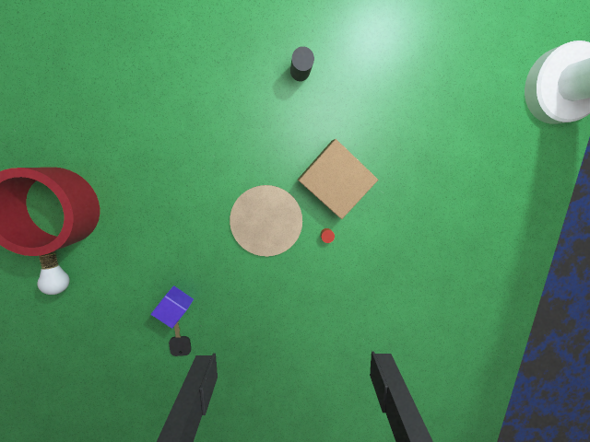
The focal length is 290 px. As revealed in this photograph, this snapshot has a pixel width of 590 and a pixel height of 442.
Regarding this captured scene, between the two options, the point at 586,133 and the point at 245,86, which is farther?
the point at 586,133

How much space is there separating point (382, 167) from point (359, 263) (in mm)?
130

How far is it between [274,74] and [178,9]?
123mm

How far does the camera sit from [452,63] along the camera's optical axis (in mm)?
351

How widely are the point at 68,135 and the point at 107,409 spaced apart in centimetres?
37.3

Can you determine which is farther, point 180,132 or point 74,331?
point 74,331

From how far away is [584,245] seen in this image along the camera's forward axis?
1276mm

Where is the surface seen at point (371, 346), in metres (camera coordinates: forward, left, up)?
(0.419, -0.110, -0.180)

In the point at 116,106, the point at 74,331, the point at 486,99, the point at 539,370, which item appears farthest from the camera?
the point at 539,370

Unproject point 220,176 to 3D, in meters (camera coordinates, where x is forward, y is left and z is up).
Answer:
(0.362, 0.091, 0.055)

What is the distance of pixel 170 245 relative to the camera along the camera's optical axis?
375 mm

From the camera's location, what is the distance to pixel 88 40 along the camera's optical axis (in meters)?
0.325

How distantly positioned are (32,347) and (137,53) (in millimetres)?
401

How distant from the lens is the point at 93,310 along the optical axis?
38.6 centimetres

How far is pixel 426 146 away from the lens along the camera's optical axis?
369 millimetres

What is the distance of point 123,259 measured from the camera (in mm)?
375

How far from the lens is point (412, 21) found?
0.340 m
